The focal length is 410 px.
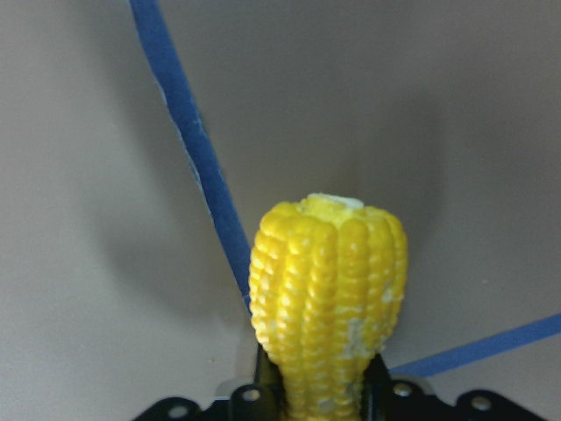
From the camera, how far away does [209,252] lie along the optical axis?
0.17 metres

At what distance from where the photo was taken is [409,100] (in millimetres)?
156

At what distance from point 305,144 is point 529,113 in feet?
0.29

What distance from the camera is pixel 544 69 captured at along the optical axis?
0.16m

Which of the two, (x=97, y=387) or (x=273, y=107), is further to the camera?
(x=97, y=387)

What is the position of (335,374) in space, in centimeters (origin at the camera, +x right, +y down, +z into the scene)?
(1.7, 5.2, 12.9)

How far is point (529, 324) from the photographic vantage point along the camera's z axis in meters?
0.18

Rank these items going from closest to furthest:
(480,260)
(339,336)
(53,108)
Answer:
1. (339,336)
2. (53,108)
3. (480,260)

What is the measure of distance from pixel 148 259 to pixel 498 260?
149 millimetres

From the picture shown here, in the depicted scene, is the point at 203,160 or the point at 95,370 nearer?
the point at 203,160

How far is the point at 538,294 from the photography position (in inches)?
7.11

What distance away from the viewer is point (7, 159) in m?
0.15

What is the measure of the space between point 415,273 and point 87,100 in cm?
14.8

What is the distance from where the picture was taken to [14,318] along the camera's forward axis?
170 mm

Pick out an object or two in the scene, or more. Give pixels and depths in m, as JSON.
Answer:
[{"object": "corn", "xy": [329, 289], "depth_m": 0.121}]

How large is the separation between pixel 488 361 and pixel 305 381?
0.11 meters

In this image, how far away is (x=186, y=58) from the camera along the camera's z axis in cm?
14.8

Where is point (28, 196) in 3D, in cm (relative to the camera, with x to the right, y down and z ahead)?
(-9.9, -0.6, 15.8)
